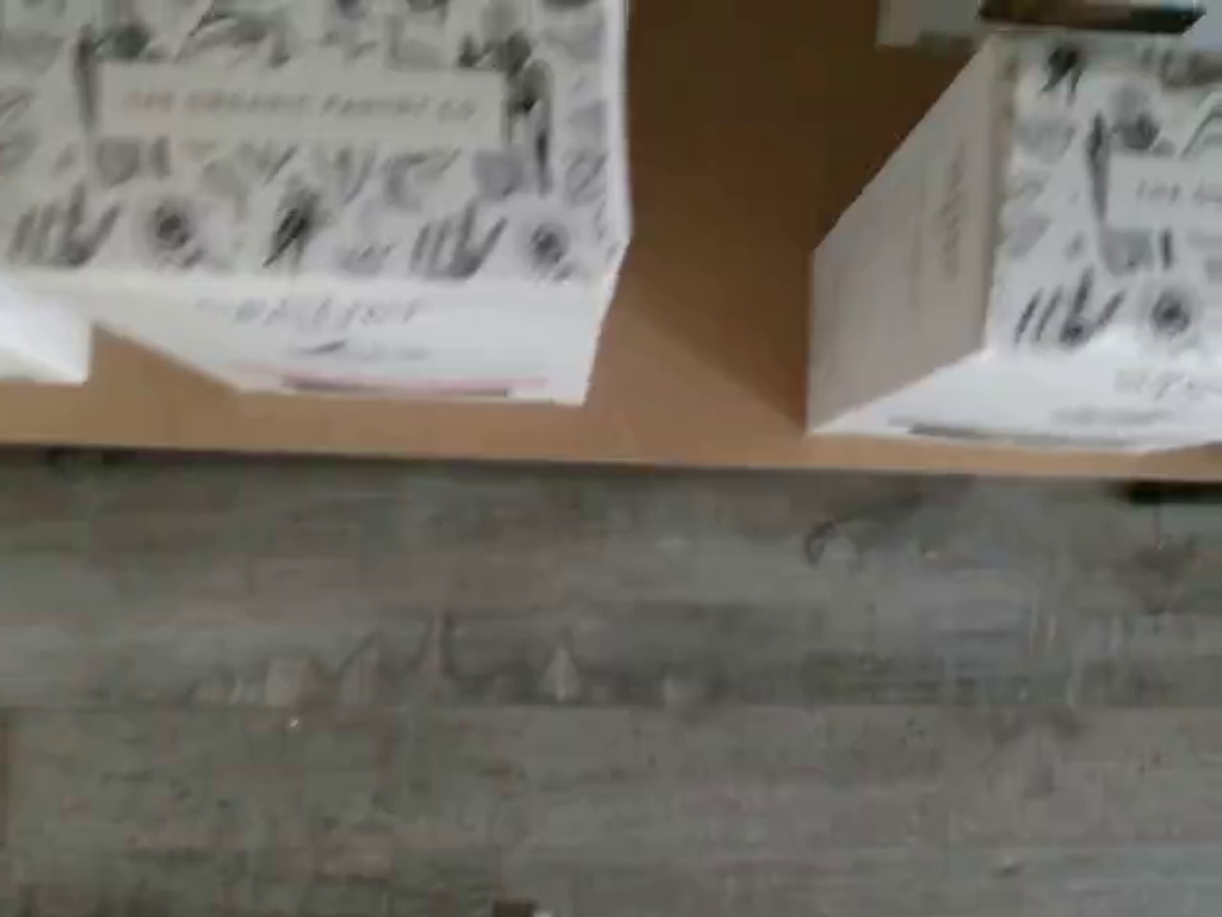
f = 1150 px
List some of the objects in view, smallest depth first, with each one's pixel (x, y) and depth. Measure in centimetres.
white patterned box: [426, 197], 22.2 cm
white patterned box: [1037, 262], 22.6 cm

